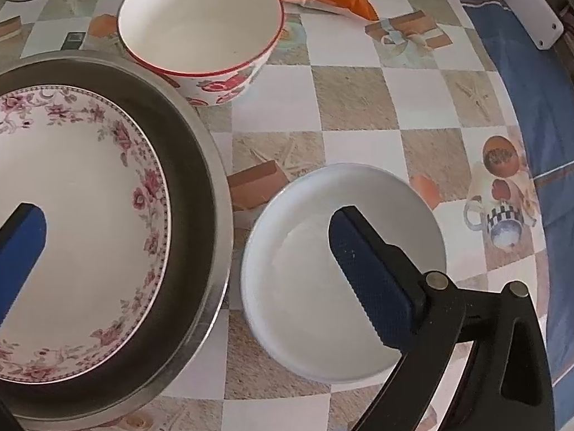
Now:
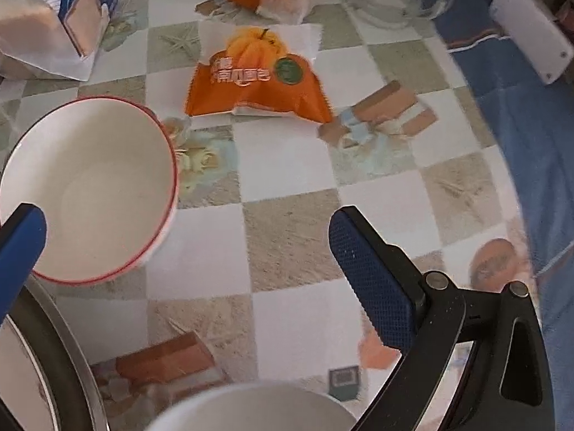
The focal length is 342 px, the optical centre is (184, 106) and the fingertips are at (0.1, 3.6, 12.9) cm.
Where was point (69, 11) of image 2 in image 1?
out of view
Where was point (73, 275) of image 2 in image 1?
[188, 70]
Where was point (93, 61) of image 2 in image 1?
out of view
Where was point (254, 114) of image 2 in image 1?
[318, 7]
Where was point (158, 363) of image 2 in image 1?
[242, 189]
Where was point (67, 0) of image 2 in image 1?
out of view
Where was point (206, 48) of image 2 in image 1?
out of view
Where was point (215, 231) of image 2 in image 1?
[290, 83]
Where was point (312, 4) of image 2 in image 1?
out of view
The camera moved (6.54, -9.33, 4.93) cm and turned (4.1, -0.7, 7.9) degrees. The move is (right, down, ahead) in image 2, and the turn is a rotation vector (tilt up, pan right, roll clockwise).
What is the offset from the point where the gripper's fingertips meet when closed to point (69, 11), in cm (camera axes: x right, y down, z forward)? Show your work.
Same point in image 1: out of view, so can't triangulate
Estimated depth ≈ 25.9 cm
Right of the camera ≈ -9.4 cm
Down from the camera ≈ -7.7 cm
From the fingertips = (right, down, depth) - fingertips = (-9.4, -7.7, 25.9) - (0.1, 3.6, 12.9) = (-9.5, -11.3, 13.0) cm
Would closing now pinch that exact spot? no
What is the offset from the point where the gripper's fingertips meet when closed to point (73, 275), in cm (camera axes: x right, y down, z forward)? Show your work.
Same point in image 1: (188, 70)
Lens distortion: too large to triangulate
Estimated depth ≈ 16.7 cm
Right of the camera ≈ -6.2 cm
Down from the camera ≈ 9.4 cm
From the fingertips = (right, down, depth) - fingertips = (-6.2, 9.4, 16.7) - (0.1, 3.6, 12.9) = (-6.3, 5.8, 3.8) cm
Would closing now pinch that exact spot? no
